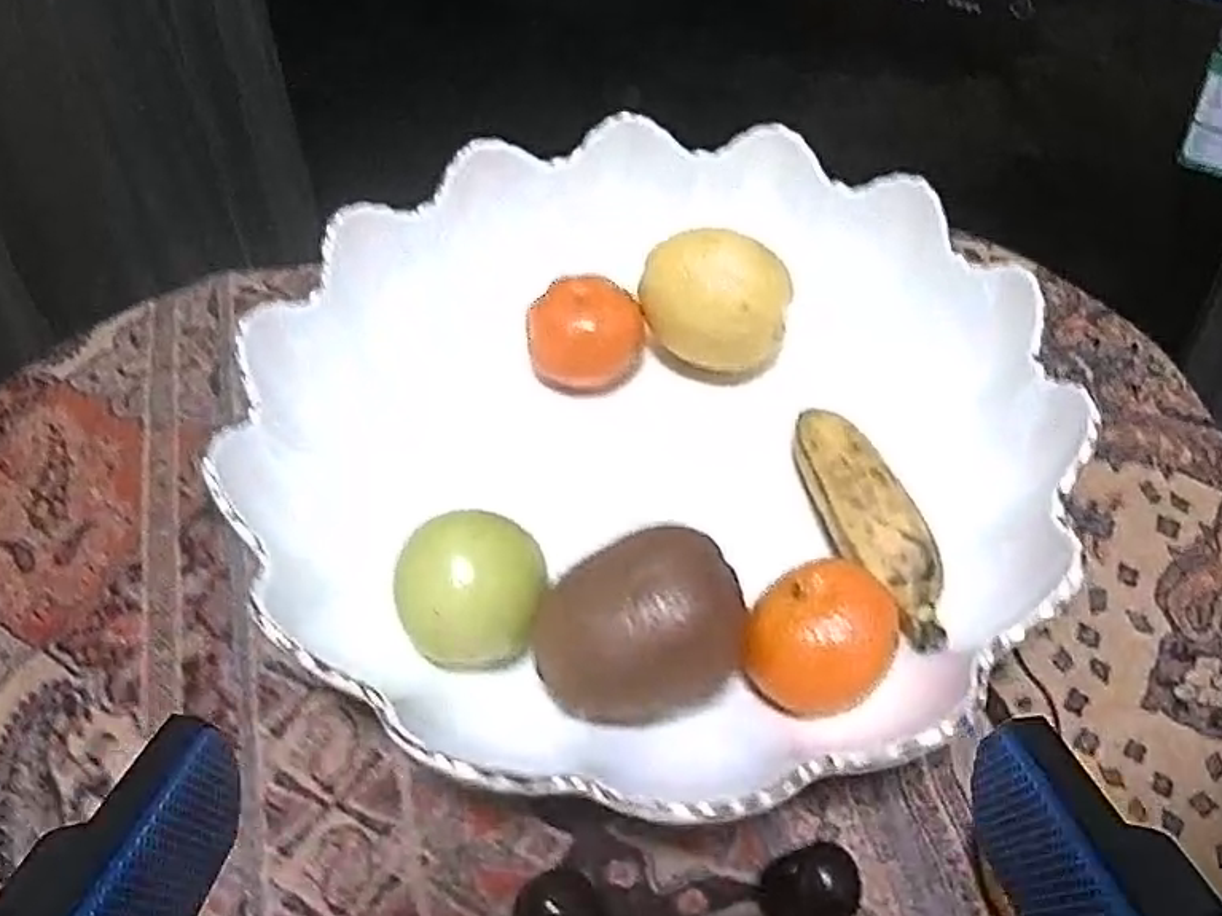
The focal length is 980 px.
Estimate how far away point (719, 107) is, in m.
0.519
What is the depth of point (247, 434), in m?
0.308
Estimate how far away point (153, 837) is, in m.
0.088
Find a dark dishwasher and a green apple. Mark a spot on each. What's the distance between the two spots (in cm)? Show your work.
Dark dishwasher: at (776, 10), depth ≈ 46.0 cm
Green apple: at (466, 588), depth ≈ 28.6 cm
Difference in the image plane ≈ 29.6 cm
Depth difference = 46.0 − 28.6 = 17.4 cm
Straight-line distance = √(difference in the image plane² + depth difference²) = √(29.6² + 17.4²) = 34.3 cm
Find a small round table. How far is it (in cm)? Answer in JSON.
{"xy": [11, 523], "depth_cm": 36.2}
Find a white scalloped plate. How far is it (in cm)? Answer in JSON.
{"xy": [332, 411], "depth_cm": 34.6}
